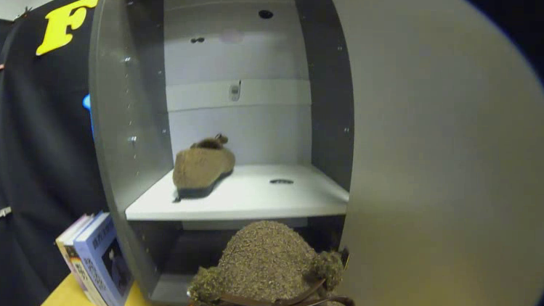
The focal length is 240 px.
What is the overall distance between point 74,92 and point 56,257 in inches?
29.84

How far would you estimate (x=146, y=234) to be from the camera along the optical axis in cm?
35.1

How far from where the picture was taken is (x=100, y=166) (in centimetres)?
26.0

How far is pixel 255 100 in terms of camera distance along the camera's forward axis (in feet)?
1.827

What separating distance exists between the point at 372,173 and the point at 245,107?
372 mm

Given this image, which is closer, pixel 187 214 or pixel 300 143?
pixel 187 214

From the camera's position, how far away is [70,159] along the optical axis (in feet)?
1.960

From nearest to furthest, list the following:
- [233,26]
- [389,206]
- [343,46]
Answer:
[389,206]
[343,46]
[233,26]

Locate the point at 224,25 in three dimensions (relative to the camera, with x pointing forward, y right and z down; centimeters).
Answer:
(51.9, -9.5, -38.4)

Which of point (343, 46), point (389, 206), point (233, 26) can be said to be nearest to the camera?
point (389, 206)

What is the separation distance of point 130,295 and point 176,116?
0.549 m

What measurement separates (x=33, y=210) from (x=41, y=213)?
38mm

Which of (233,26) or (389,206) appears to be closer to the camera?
(389,206)

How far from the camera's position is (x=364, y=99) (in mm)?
274

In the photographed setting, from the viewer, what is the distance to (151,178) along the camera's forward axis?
40.5 centimetres

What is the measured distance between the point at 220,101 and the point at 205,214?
13.43 inches

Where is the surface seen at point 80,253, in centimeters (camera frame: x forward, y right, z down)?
(31.6, -37.3, 21.2)

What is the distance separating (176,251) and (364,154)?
0.466 m

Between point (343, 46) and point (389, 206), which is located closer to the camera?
point (389, 206)

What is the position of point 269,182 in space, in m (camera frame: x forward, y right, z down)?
(0.426, -0.005, 0.060)

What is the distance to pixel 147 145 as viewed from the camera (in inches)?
15.95

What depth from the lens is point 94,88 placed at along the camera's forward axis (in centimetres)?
23.9

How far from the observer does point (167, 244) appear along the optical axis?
447 mm
